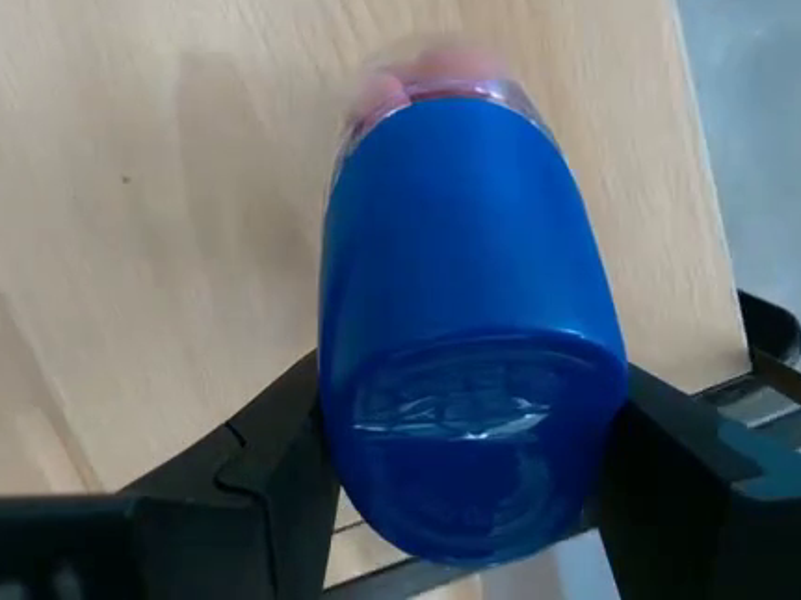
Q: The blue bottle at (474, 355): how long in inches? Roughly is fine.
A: 3
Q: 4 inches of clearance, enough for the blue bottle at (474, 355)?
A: yes
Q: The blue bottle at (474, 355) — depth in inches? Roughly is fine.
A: 3
